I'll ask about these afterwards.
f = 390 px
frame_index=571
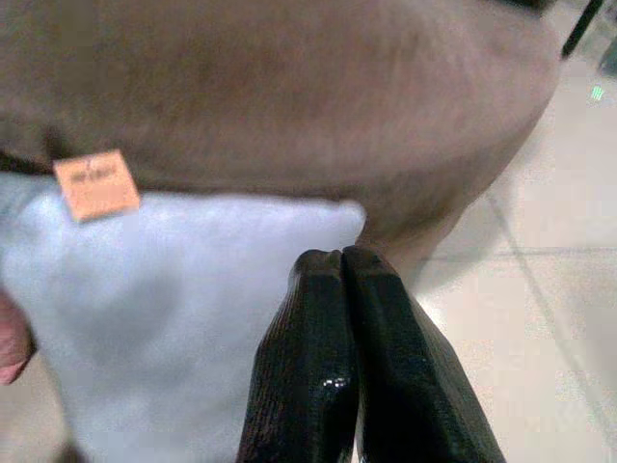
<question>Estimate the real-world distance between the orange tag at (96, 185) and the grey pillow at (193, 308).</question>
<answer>Straight line: 10.2cm.</answer>
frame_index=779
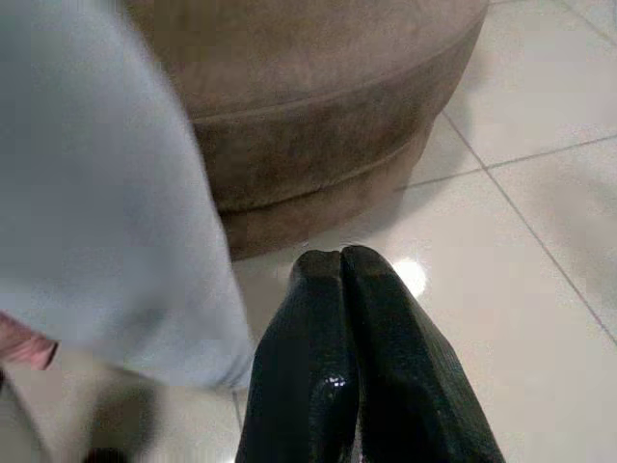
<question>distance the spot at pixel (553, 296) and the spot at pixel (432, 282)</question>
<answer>Close to 19.4cm.</answer>
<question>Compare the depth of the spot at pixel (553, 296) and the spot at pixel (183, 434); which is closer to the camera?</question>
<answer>Closer: the spot at pixel (183, 434)</answer>
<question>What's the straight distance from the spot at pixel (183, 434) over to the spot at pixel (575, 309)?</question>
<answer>Straight line: 62.1cm.</answer>
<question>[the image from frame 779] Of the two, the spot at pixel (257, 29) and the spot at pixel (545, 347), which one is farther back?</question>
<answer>The spot at pixel (545, 347) is further away.</answer>
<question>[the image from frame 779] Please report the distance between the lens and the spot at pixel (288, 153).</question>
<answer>Roughly 41.2cm.</answer>
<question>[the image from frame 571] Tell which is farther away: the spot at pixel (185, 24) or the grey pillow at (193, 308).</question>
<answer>The spot at pixel (185, 24), it's more distant.</answer>
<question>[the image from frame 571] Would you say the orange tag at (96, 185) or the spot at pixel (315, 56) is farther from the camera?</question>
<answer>That's the spot at pixel (315, 56).</answer>
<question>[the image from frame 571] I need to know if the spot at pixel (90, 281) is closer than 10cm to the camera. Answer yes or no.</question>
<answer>no</answer>
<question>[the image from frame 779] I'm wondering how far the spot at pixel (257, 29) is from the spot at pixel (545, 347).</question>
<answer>That's roughly 59.2cm.</answer>
